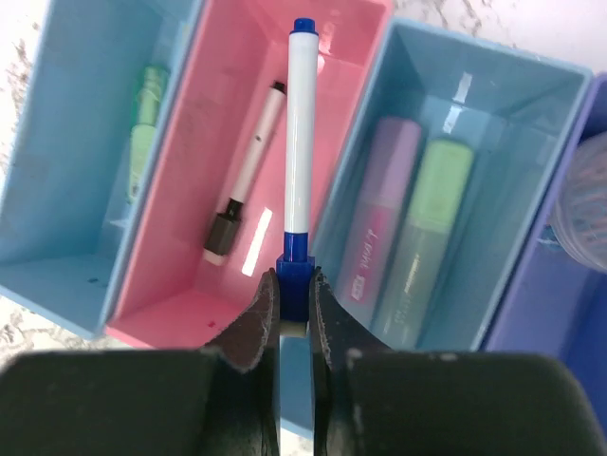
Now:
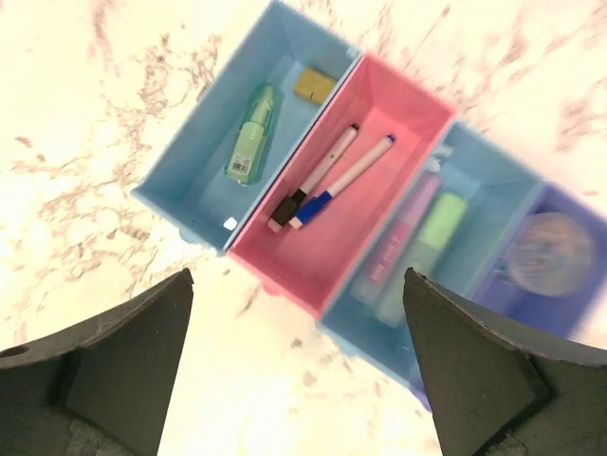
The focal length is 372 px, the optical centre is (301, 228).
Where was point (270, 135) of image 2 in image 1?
hidden
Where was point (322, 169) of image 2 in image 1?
[251, 161]
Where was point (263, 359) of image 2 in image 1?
hidden
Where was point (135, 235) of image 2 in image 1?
hidden
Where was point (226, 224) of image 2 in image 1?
hidden
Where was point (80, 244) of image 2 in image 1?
[6, 330]
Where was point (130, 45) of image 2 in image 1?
out of view
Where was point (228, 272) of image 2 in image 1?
hidden
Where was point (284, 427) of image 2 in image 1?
out of view
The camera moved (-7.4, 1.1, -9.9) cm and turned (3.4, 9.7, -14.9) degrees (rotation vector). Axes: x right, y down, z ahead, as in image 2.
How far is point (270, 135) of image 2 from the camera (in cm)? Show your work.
In image 1: hidden, so can't triangulate
Depth by eye ≈ 31.5 cm
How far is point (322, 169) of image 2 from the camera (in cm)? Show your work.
In image 1: (251, 161)
Lens distortion: small
Corrected for the turn = (251, 161) rotated by (-3.4, -9.7, 14.9) degrees = (203, 162)
Shift in x = 203 − 322 = -119 px
Pixels from centre = 203 − 301 = -98 px
Depth = (focal length × move right − pixels from centre × move ahead) ÷ shift = (372 × (-7.4) − (-98) × (-9.9)) ÷ (-119) = (-2752.8 − 970.2) ÷ (-119) = -3723 ÷ (-119) = 31.3 cm
